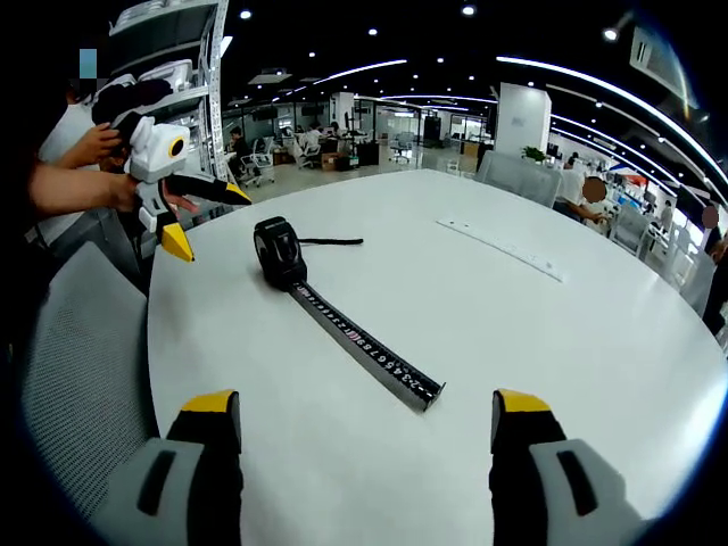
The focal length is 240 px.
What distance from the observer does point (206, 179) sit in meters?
0.258

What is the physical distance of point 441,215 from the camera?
54.2 cm

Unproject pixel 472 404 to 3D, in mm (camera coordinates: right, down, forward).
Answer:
(95, 113, 184)

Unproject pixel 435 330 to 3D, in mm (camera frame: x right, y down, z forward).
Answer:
(75, 56, 259)

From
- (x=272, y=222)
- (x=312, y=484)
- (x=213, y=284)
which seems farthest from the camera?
(x=213, y=284)

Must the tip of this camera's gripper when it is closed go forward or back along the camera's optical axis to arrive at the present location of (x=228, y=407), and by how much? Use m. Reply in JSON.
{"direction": "back", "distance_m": 0.049}

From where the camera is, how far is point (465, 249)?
41.1 cm

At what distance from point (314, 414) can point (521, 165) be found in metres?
1.318

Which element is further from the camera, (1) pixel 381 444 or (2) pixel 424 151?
(2) pixel 424 151

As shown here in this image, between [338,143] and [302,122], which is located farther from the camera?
[302,122]

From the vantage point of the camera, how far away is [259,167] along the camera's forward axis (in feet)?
12.985

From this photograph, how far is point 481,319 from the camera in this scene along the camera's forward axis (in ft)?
0.892

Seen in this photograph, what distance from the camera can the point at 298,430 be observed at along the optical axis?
165 millimetres

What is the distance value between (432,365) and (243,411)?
0.185 meters

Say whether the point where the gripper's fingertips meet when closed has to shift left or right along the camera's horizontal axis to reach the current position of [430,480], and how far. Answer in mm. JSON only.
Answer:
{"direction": "right", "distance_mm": 43}

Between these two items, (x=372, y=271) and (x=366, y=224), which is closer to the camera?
(x=372, y=271)

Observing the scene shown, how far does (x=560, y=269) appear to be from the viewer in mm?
370

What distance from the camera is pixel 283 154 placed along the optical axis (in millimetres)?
5266

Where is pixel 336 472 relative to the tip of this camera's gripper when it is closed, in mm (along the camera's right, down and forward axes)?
(-28, 83, 12)

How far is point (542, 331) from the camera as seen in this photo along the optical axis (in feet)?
0.815

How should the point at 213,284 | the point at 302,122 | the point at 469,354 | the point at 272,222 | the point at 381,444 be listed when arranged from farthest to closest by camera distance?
the point at 302,122
the point at 213,284
the point at 272,222
the point at 469,354
the point at 381,444

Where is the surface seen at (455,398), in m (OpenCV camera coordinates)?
(0.080, 0.107, 0.190)

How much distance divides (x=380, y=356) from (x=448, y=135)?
6720mm

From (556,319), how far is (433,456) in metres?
0.262

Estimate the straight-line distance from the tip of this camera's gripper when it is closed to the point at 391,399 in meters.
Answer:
0.081

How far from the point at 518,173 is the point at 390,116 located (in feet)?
18.184

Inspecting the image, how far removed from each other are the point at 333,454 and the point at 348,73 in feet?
21.902
